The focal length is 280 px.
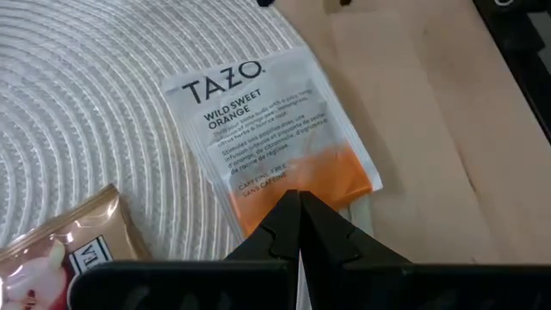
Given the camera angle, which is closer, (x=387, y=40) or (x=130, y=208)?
(x=130, y=208)

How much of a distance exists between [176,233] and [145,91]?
63 millimetres

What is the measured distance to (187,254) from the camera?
0.10 m

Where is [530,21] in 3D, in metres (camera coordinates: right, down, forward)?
(0.137, -0.073, 0.149)

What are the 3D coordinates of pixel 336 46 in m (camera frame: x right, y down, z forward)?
(0.030, -0.057, 0.142)

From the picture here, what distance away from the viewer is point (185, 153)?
11.4 centimetres

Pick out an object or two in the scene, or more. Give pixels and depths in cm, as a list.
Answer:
- orange tea packet (268, 139): 11.6 cm

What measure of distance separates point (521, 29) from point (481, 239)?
118 millimetres

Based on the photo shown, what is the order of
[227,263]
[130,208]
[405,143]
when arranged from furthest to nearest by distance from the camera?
[405,143]
[130,208]
[227,263]

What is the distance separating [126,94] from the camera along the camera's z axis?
0.12 metres

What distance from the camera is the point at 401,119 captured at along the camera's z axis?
13.1cm

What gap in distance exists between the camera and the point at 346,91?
0.13 metres

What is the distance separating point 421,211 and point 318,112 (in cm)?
6.1

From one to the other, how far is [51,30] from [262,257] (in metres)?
0.15

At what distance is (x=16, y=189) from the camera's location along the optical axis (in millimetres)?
104

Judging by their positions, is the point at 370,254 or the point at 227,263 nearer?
the point at 227,263

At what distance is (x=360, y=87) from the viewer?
13.5 centimetres

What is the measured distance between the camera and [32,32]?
0.415 ft
